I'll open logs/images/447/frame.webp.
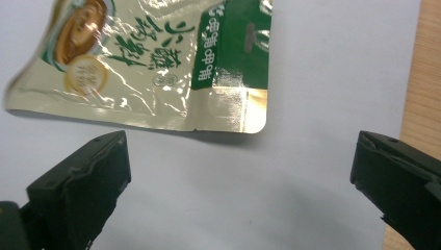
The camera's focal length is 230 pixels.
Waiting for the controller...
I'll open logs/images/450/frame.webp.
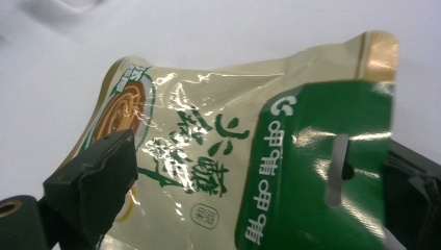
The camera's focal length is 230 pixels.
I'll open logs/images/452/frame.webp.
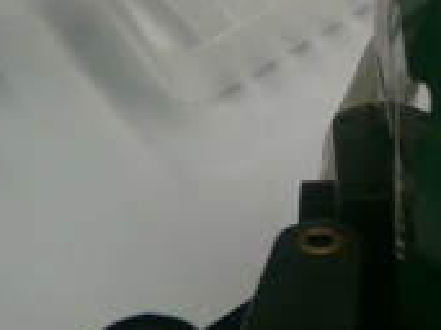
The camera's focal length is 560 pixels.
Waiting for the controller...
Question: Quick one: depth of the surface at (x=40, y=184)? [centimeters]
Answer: 32.4

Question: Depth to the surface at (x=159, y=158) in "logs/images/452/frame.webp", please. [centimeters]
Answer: 31.6

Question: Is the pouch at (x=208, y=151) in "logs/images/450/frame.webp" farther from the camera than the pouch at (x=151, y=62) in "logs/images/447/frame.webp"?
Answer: no

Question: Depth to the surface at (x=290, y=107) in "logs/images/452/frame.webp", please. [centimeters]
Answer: 31.3

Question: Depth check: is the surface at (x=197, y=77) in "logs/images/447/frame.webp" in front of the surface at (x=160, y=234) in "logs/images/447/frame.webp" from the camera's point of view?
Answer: no

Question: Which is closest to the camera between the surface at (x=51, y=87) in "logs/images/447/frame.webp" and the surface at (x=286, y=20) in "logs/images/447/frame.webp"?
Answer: surface at (x=51, y=87) in "logs/images/447/frame.webp"

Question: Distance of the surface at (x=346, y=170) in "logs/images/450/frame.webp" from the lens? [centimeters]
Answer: 8.7

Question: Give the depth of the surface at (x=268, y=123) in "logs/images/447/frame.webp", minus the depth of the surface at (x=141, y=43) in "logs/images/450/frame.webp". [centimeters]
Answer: -4.7

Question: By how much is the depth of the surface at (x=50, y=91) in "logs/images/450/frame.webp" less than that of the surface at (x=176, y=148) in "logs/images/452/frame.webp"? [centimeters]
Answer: 11.8

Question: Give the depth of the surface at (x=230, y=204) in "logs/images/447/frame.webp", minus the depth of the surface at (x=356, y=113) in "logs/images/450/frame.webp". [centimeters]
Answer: 3.3

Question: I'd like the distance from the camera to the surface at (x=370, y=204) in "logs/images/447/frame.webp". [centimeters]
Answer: 12.6

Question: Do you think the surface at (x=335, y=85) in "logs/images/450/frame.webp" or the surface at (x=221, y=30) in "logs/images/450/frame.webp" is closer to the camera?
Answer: surface at (x=335, y=85) in "logs/images/450/frame.webp"

